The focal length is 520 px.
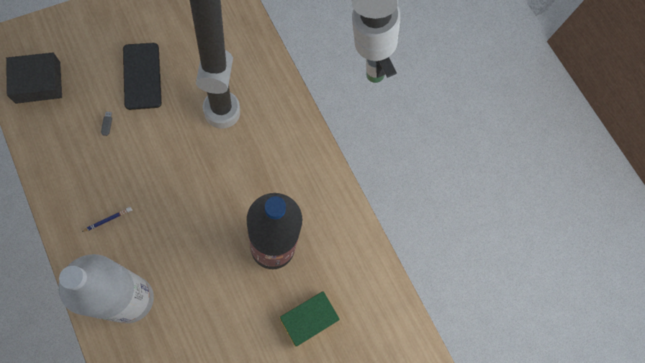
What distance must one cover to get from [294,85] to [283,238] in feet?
1.536

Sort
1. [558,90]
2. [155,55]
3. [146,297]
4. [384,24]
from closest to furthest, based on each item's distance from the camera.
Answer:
[384,24], [146,297], [155,55], [558,90]

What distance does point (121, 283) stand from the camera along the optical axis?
2.511 feet

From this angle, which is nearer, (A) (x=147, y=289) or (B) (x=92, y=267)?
(B) (x=92, y=267)

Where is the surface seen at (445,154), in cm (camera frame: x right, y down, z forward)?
(45.9, -10.0, 193.5)

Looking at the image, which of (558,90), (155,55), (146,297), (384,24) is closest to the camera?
(384,24)

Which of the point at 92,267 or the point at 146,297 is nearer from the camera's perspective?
the point at 92,267

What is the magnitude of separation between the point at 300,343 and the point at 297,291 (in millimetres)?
102

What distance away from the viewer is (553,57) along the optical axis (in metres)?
2.117

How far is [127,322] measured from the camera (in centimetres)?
94.0

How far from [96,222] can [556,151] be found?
5.454ft

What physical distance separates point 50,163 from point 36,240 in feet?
2.571

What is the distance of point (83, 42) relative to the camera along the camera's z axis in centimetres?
113.4

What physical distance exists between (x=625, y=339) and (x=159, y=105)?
1.697m

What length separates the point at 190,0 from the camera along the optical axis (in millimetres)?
738

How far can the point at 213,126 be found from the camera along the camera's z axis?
3.606 feet

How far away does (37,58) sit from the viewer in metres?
1.069

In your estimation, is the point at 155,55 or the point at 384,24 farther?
the point at 155,55

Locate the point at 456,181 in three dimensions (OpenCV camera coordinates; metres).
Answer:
(0.489, -0.001, 1.906)

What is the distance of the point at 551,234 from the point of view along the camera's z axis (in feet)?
6.166

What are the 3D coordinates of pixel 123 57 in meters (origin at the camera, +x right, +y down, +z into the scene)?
(-0.430, -0.266, 1.124)

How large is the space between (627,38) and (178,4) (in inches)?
58.98

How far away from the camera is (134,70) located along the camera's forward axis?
111.7 cm
